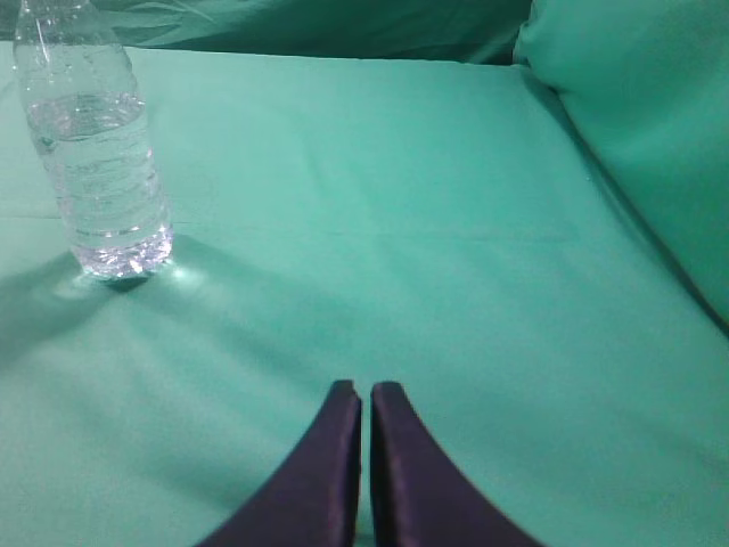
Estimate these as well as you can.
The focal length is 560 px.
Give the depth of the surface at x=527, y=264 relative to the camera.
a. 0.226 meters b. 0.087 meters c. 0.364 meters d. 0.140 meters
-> c
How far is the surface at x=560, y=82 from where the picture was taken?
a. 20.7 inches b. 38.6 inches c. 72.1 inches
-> a
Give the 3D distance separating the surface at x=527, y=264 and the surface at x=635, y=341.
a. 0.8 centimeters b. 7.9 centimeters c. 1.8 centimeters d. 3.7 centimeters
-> b
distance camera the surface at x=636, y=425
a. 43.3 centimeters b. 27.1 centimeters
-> b
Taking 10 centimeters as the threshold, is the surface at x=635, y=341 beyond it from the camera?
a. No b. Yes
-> b
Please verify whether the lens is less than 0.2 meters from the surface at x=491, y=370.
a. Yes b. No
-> b
